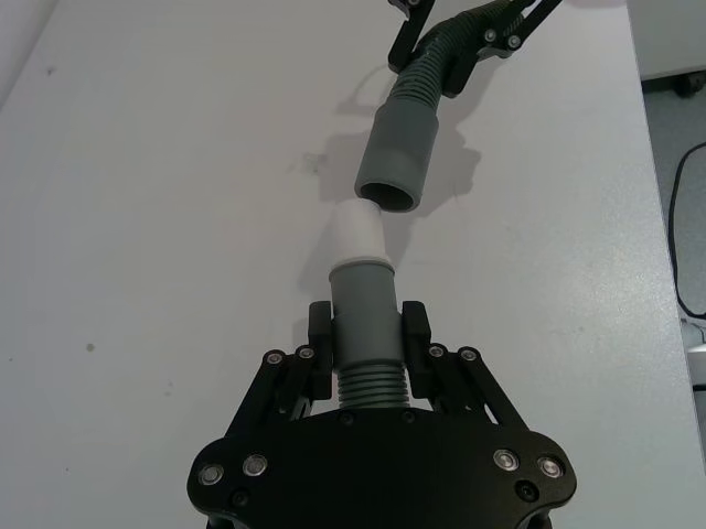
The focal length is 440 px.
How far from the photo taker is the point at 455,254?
0.818 feet

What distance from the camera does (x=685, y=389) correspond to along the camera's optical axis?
0.652 feet

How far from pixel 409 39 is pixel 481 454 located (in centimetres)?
16.7

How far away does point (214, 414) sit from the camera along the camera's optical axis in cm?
23.3

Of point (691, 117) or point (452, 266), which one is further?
point (691, 117)

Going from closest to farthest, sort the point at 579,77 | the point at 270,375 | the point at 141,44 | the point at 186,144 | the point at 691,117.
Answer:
the point at 270,375 < the point at 579,77 < the point at 186,144 < the point at 141,44 < the point at 691,117

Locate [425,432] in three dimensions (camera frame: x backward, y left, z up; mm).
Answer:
(-111, -19, -43)

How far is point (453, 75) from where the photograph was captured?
19.4 centimetres

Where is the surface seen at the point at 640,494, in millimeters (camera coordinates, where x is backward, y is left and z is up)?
(-185, -124, -98)

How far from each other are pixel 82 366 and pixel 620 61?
1.262ft

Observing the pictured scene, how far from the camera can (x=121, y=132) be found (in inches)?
13.38

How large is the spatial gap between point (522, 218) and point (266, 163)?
172 mm

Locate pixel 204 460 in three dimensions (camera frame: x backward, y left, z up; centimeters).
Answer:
(-10.5, 3.6, -4.7)

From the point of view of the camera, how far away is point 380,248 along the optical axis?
170 millimetres

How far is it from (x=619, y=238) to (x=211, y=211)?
24.8 centimetres

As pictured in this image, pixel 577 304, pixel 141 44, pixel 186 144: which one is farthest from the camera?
pixel 141 44

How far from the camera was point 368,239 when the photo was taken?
17.0 cm

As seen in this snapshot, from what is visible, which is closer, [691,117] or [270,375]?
[270,375]

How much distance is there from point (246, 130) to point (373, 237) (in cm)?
19.3

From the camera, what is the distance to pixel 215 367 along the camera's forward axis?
24.5 cm

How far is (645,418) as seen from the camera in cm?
19.7

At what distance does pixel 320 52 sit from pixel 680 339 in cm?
30.5

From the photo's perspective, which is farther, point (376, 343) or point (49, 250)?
point (49, 250)
